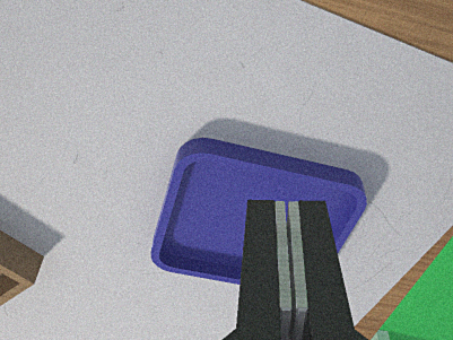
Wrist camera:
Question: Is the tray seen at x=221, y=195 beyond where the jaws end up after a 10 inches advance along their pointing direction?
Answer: No.

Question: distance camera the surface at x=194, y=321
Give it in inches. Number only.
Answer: 14.8

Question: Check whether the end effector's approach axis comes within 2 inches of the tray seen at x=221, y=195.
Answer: No.

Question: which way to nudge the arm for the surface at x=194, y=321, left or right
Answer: left

